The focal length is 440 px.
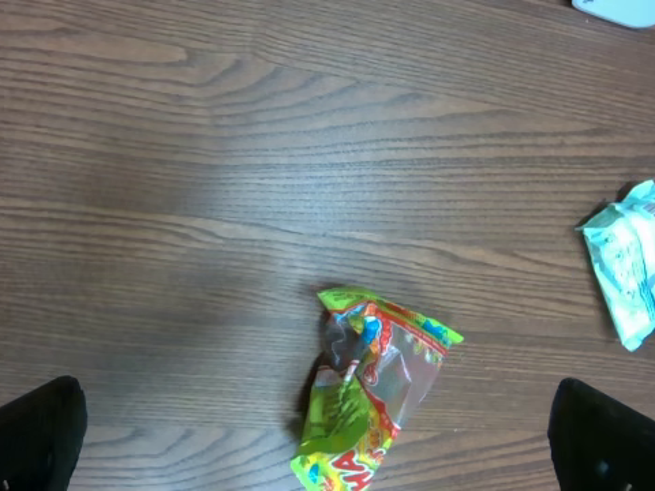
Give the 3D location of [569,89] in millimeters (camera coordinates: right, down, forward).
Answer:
(214, -138, 397)

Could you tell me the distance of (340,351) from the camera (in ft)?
1.049

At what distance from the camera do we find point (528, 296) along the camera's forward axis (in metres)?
0.400

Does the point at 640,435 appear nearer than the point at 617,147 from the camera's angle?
Yes

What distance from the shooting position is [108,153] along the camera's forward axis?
314 mm

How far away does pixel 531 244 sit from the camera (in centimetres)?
39.7

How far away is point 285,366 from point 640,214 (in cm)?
33.6

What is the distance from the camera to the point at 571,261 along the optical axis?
1.338 ft

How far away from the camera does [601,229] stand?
39.3cm

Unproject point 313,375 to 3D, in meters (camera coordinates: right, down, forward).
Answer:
(-0.012, 0.106, 0.359)

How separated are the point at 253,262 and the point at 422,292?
0.144m

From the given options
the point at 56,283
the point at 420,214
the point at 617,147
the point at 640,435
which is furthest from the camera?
the point at 617,147

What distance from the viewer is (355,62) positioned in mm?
351

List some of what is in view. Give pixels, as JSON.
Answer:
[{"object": "scanner", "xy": [637, 10]}]

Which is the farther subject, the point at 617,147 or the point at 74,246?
the point at 617,147

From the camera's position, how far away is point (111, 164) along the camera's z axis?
1.031 feet

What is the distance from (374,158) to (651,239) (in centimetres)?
26.1
